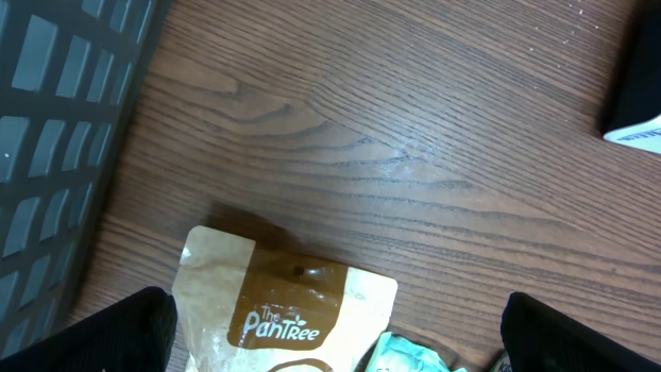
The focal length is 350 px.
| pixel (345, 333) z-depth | 24.4 cm |
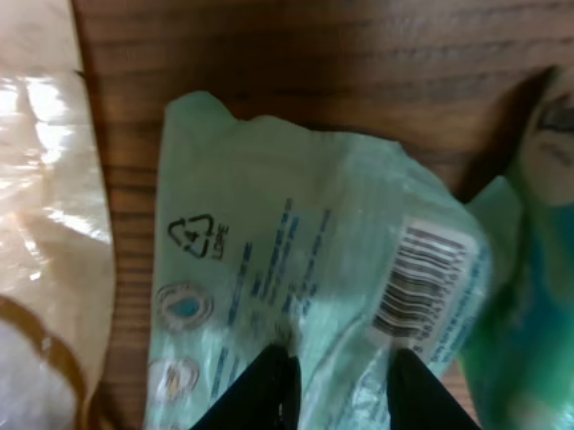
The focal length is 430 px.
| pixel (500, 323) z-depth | 8.2 cm |
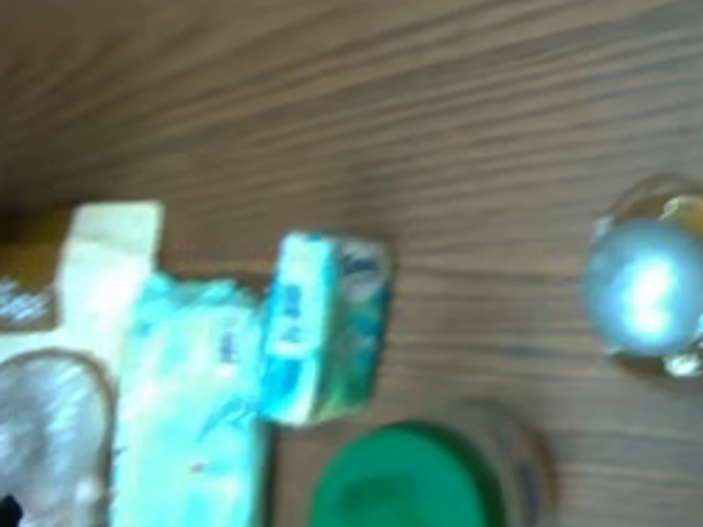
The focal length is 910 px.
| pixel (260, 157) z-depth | 44.1 cm |
